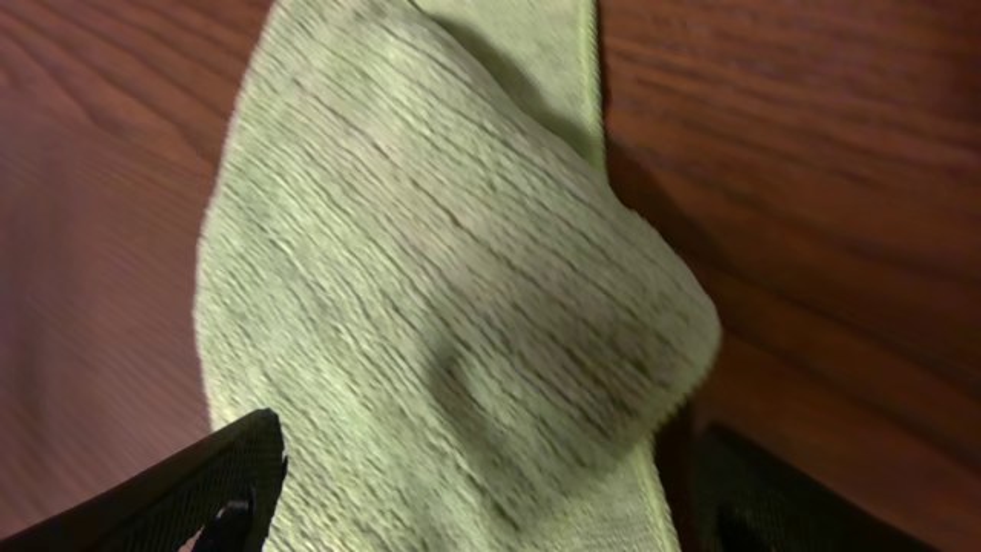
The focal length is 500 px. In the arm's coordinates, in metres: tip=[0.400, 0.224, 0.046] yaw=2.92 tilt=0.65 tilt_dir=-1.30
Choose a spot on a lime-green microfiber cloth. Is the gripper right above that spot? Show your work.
Lime-green microfiber cloth: at (462, 319)
Where the gripper would land: (518, 436)
Gap right in the picture ~ -0.014 m
Gap up in the picture ~ 0.028 m
Picture right, in the arm's axes = (cos(yaw), sin(yaw)) = (cos(2.92), sin(2.92)) = (-0.976, 0.220)
Picture up, in the arm's axes = (-sin(yaw), cos(yaw)) = (-0.220, -0.976)
Move = gap right * picture right + gap up * picture up = -0.014 * (-0.976, 0.220) + 0.028 * (-0.220, -0.976) = (0.008, -0.030) m
New position = tip + move = (0.400, 0.224) + (0.008, -0.030) = (0.408, 0.194) m
Length of the move = sqrt(0.008**2 + (-0.030)**2) = 0.031 m
Lined up (within 0.02 m)? 0.031 >= 0.02, so no
